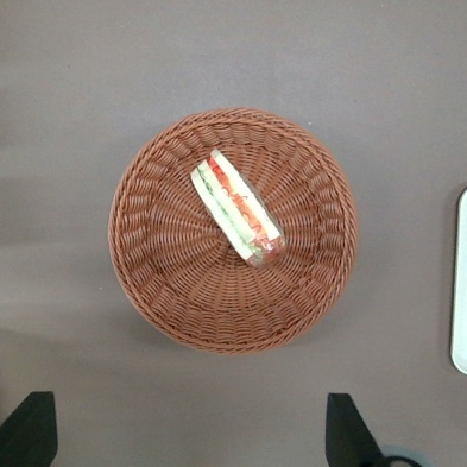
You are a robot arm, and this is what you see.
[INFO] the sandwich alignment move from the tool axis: Right 0.021 meters / up 0.044 meters
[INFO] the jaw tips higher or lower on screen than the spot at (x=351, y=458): Higher
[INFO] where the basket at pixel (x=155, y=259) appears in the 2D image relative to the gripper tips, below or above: Above
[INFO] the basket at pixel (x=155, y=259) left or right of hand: Left
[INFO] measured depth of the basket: 0.591 meters
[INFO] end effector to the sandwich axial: 0.343 meters
